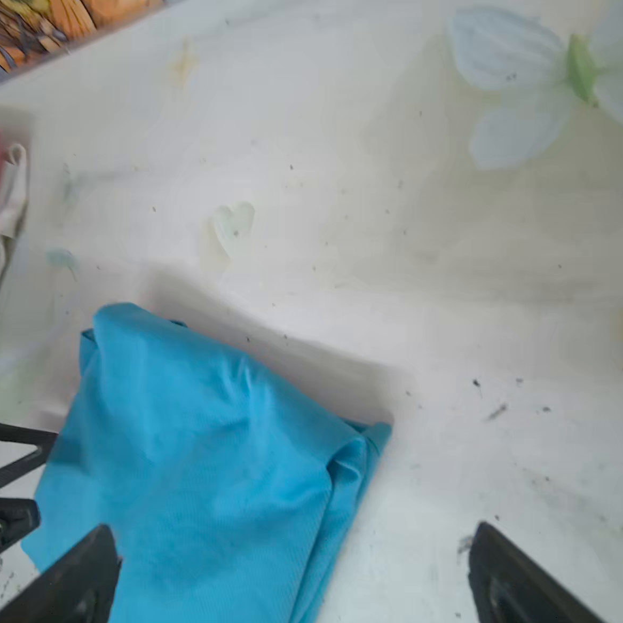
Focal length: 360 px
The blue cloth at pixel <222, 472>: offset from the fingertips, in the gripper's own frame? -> 0.035 metres to the left, then 0.056 metres down, then 0.077 metres forward
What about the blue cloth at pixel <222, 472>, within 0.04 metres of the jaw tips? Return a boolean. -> False
